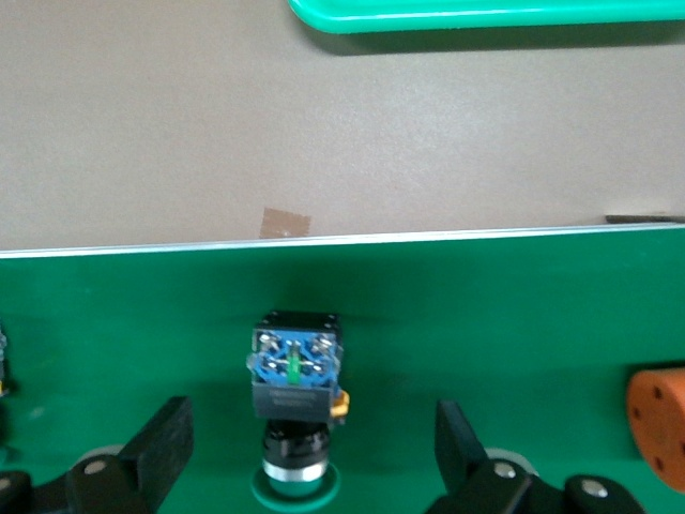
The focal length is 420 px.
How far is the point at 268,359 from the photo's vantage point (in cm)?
17.0

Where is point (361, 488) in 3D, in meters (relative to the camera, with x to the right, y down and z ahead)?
(0.008, 0.109, 0.194)

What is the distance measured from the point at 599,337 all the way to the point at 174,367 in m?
0.192

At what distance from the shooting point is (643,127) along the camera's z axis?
0.758 feet

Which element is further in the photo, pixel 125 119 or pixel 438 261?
pixel 125 119

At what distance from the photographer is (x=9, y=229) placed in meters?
0.266

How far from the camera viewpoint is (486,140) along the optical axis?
0.781ft

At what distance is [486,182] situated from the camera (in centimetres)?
24.1

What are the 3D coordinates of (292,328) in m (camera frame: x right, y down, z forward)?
(-0.022, 0.029, 0.172)

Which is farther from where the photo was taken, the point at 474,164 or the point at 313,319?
the point at 474,164

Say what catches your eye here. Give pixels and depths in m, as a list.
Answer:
- green-cap button [297, 411]: 0.169 m

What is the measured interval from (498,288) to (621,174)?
124mm

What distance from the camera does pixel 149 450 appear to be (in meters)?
0.117

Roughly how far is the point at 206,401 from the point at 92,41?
8.78 inches

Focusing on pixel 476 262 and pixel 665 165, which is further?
pixel 665 165

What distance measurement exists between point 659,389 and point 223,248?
19.8 centimetres

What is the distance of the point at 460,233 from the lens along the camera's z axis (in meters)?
0.182

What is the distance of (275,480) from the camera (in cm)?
18.3
